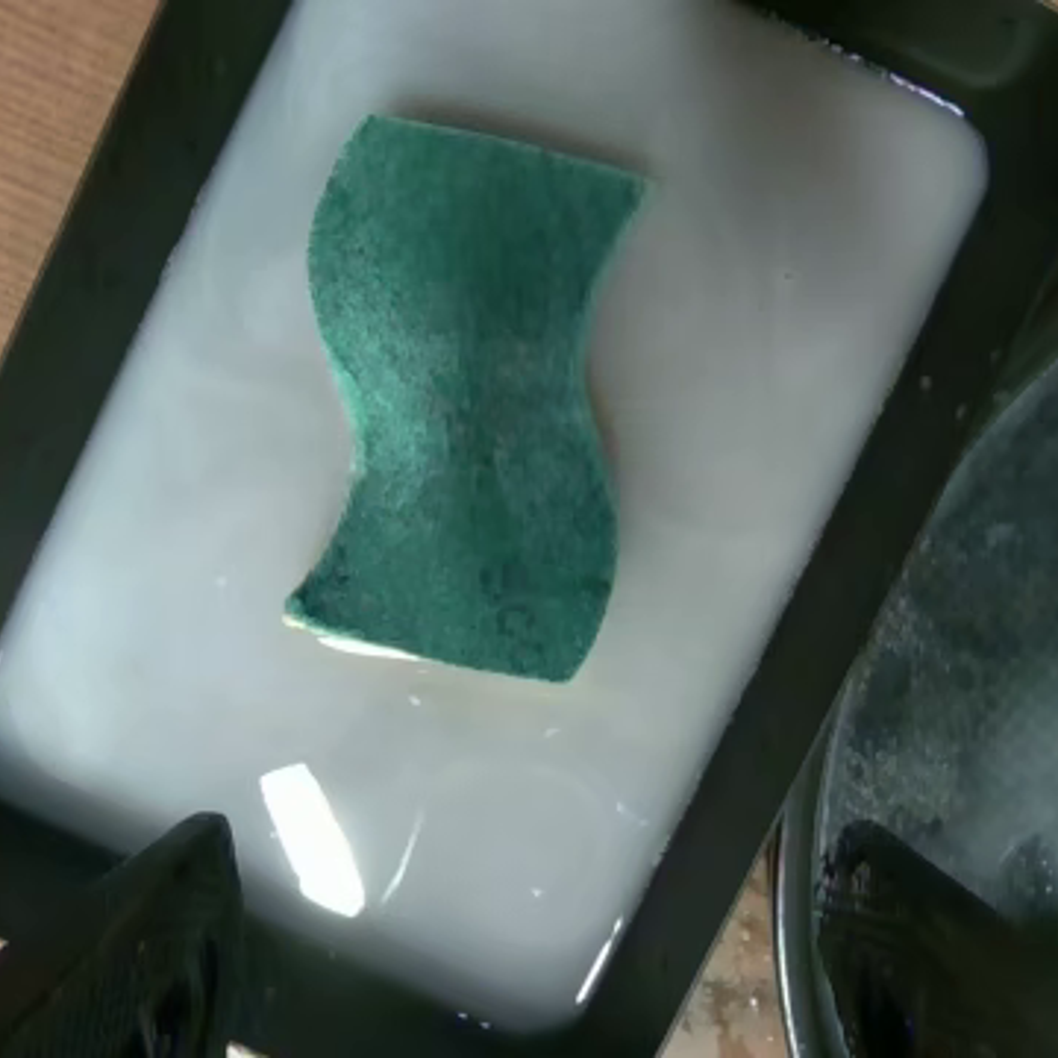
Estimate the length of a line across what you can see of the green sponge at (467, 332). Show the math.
True size ≈ 11.1 cm
Edge pixels: (444, 661), (481, 136)
Size in the image = √((481 − 444)² + (661 − 136)²) = 526 px
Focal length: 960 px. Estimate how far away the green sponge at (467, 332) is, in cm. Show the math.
Distance from the camera = focal length × true size / size in the image = 960 × 11.1 / 526 = 20.3 cm
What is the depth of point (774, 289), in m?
0.231
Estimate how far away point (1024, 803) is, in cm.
24.2
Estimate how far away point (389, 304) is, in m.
0.203
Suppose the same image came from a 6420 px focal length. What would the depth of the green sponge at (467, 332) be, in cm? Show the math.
Distance from the camera = focal length × true size / size in the image = 6420 × 11.1 / 526 = 135.5 cm
